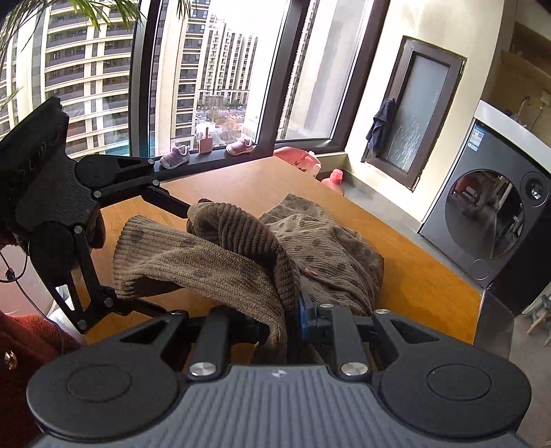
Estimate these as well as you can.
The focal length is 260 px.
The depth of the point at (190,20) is six hundred eighty-two millimetres.
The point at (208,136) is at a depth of one thousand one hundred twenty millimetres.
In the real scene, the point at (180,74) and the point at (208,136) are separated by three hundred forty-two millimetres, point to point.
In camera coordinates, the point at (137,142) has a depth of eight hundred fifty-eight millimetres.
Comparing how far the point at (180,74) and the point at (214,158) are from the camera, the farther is the point at (214,158).
